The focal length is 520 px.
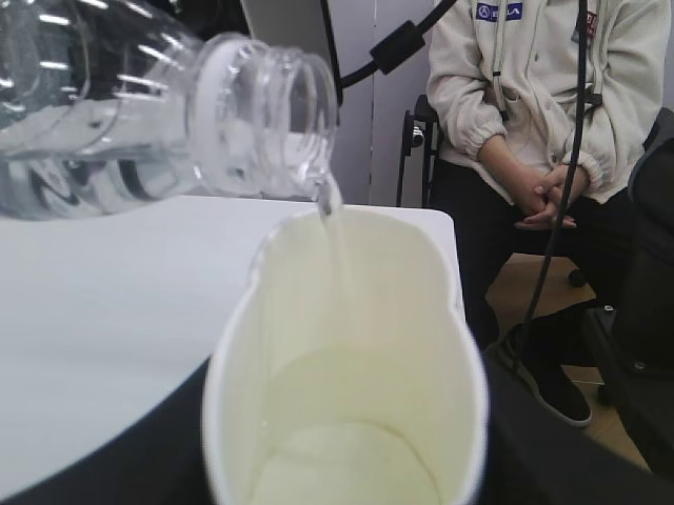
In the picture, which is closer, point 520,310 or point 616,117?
point 616,117

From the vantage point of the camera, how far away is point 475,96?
1.143 metres

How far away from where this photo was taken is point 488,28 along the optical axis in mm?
1089

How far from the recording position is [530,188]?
1082 millimetres

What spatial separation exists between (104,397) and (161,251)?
220mm

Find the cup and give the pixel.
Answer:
(348, 348)

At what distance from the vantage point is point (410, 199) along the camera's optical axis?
1435 millimetres

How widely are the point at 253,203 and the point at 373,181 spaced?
1.074 m

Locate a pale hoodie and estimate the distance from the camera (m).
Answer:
(548, 117), 1.117 m

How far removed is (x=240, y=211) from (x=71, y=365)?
0.303 m

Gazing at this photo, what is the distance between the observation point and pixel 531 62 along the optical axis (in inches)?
43.35

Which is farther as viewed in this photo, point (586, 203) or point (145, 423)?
point (586, 203)

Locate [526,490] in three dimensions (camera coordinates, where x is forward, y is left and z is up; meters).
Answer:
(0.069, -0.025, -0.034)

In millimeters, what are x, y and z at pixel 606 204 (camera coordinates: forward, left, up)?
(1122, -577, 68)

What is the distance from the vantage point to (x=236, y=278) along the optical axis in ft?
1.784

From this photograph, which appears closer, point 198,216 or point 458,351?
point 458,351

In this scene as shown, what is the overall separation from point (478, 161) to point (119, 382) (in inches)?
37.03

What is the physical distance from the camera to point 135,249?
59.6cm

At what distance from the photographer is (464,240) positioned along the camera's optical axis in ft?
4.028
